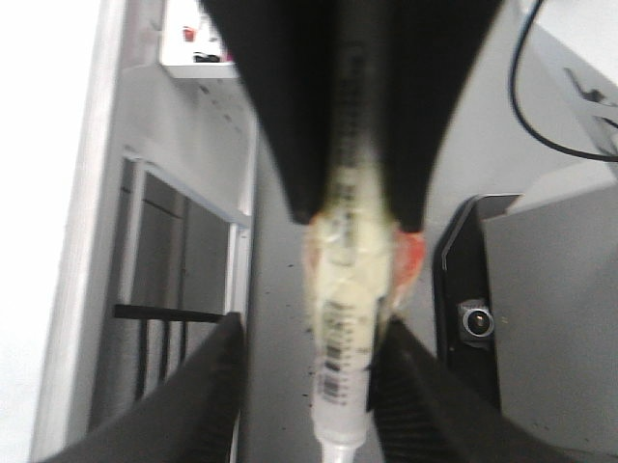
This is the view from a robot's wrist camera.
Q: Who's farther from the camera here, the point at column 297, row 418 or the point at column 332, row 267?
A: point at column 297, row 418
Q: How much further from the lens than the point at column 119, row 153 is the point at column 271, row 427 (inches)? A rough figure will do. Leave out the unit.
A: 26
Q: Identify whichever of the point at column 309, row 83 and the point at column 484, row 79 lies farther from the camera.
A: point at column 484, row 79
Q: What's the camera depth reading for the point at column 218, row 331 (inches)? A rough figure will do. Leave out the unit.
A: 4
